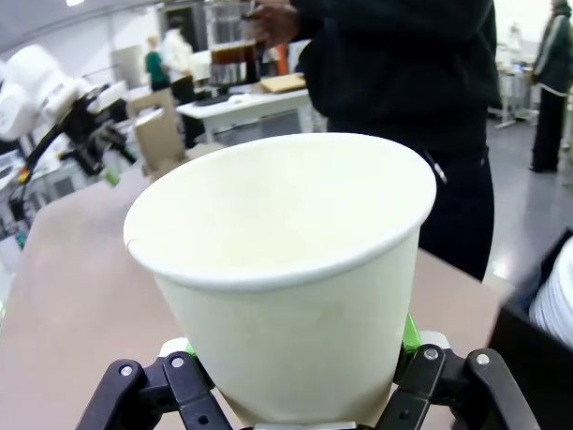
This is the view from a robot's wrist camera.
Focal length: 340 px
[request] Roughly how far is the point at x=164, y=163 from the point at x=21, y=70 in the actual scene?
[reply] That's roughly 0.37 m.
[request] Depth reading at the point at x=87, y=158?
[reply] Its depth is about 0.54 m.
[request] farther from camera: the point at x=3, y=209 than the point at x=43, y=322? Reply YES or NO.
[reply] YES
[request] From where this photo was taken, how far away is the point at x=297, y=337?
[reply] The point at x=297, y=337 sits about 0.07 m away.
